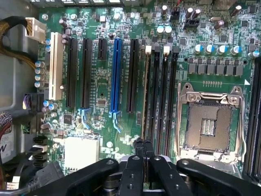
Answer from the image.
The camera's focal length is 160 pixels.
Which is farther from the spot the photo was taken from, pixel x=74, y=190 or pixel x=245, y=125? Format: JSON
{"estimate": "pixel x=245, y=125"}
Which is farther from the spot the photo was taken from, pixel x=254, y=125 or pixel x=58, y=17? Format: JSON
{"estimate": "pixel x=58, y=17"}
Work out how far the empty processor socket near x=208, y=127 is from the camera's viewpoint. Give it in inches. Format: JSON
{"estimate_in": 7.6}
Could you estimate how far pixel x=215, y=87 is from the camera in inches? Format: JSON
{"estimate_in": 7.5}
